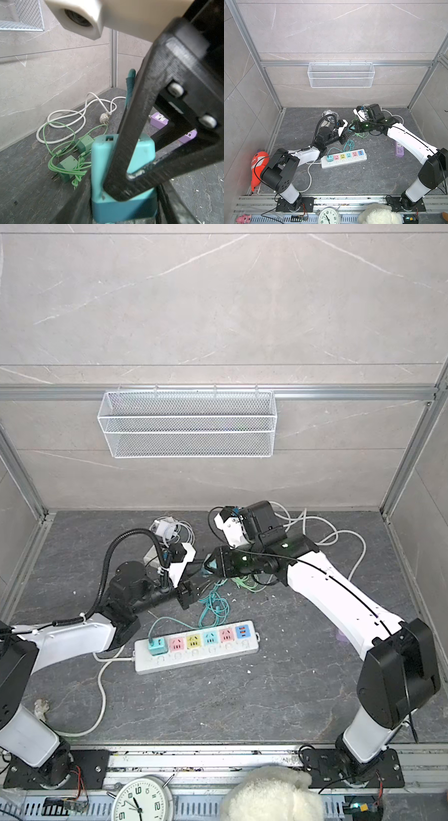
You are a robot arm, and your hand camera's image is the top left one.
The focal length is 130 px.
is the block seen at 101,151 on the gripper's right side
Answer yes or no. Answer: no
